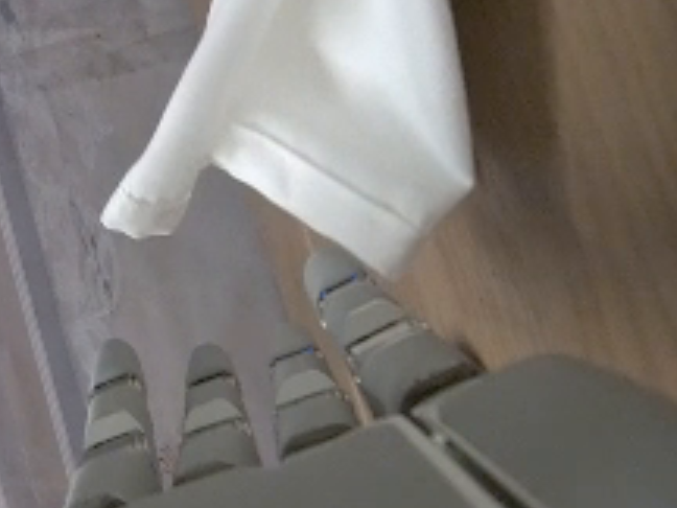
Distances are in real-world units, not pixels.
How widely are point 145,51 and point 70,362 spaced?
251 mm

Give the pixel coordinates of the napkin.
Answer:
(330, 4)

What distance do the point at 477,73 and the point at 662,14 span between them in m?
0.07

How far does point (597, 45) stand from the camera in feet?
0.53

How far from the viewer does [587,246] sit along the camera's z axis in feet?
0.60

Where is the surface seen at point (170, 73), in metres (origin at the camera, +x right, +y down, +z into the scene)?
(-0.142, -0.141, 0.590)

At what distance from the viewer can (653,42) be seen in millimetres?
148

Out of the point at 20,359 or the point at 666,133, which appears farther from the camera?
the point at 20,359

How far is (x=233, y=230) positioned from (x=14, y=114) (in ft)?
0.68

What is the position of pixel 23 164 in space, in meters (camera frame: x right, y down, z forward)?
(-0.259, -0.072, 0.544)

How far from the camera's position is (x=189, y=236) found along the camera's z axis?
0.58 meters

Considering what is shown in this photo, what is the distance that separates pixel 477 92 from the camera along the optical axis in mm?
210

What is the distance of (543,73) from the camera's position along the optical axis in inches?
7.12

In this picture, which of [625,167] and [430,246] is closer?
[625,167]

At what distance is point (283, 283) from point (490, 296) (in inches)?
13.35

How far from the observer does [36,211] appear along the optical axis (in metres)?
0.54

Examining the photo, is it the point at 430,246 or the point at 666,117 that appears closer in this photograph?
the point at 666,117

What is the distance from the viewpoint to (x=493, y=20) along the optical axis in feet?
0.64
